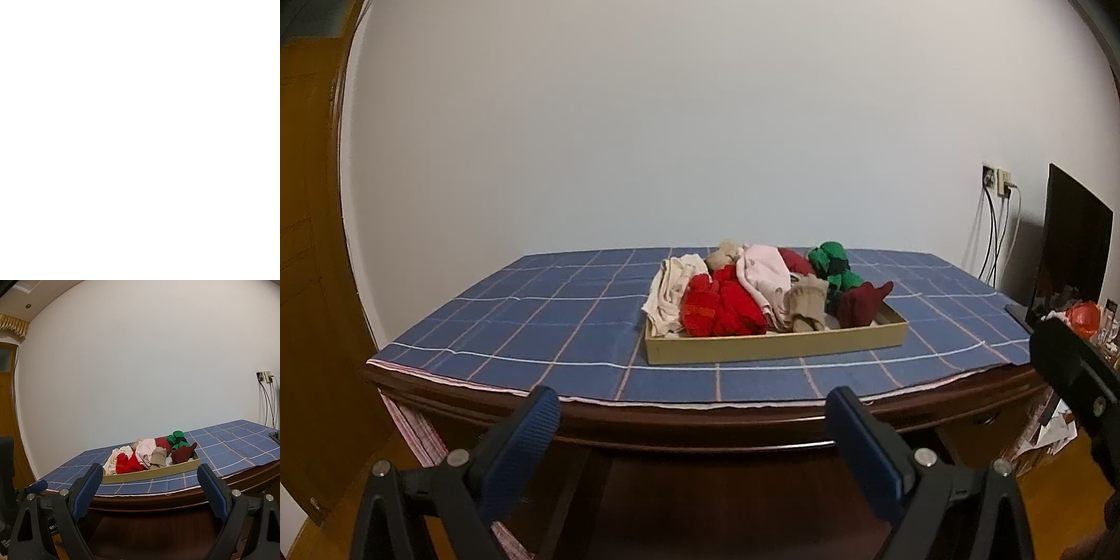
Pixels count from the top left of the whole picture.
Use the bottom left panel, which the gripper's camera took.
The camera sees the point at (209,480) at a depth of 8.0 centimeters.
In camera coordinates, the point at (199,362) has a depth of 72.3 centimeters.
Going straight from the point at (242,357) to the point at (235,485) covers 88.3 centimeters.
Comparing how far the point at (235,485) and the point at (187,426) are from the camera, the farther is the point at (187,426).
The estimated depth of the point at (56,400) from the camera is 99.7 centimeters.
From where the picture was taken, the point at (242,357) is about 63.8 centimeters away.
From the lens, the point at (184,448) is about 37.6 centimeters away.
